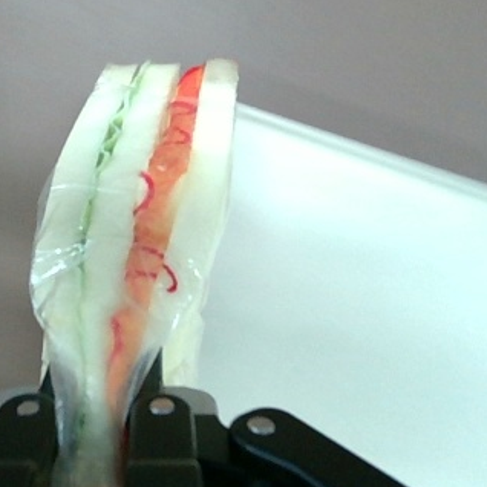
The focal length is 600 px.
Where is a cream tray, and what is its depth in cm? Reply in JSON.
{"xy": [429, 316], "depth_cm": 33.0}
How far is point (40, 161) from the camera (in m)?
0.314
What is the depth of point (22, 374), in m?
0.326
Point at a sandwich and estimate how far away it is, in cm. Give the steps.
Pixel: (130, 232)
Opposite edges: (31, 277), (204, 304)
Apparent span = √((204 - 31)² + (304 - 277)²) = 175 px
True span ≈ 4.1 cm
Distance = focal length · true span / apparent span = 600 · 4.1 / 175 = 14.1 cm
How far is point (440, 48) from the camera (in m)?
0.315
